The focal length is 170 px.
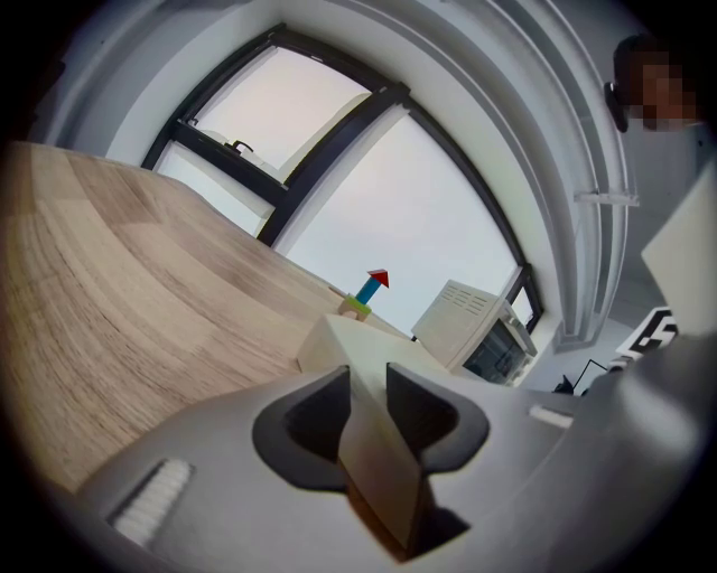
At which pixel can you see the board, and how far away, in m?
[336, 343], 0.125 m

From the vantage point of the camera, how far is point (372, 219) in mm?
826

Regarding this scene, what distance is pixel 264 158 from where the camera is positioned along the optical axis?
639 mm

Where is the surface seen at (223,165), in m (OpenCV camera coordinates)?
(-0.634, -0.552, 0.544)

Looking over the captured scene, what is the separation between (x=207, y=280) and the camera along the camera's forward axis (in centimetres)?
15.2

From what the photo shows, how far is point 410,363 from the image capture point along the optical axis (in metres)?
0.151

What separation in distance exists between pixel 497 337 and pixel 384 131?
1045 millimetres

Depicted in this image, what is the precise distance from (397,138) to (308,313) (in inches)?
39.57

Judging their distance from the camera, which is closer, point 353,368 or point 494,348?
point 353,368

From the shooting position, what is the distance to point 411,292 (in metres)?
0.978

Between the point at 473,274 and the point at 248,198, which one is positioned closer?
the point at 248,198

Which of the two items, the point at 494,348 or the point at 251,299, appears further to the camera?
the point at 494,348

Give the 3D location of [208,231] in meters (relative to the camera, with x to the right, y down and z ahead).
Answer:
(-0.286, -0.101, 0.244)

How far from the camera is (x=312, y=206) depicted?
749mm

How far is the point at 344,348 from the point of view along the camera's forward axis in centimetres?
12.1

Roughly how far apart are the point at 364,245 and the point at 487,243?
0.915 metres

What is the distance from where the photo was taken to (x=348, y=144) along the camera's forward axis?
2.019ft

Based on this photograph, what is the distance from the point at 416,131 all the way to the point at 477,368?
46.00 inches
